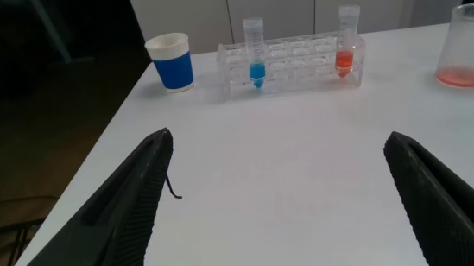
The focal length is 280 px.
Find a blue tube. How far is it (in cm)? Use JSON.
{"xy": [256, 51], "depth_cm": 44.6}
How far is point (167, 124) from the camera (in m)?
0.452
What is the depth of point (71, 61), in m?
3.068
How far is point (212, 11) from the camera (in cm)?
125.3
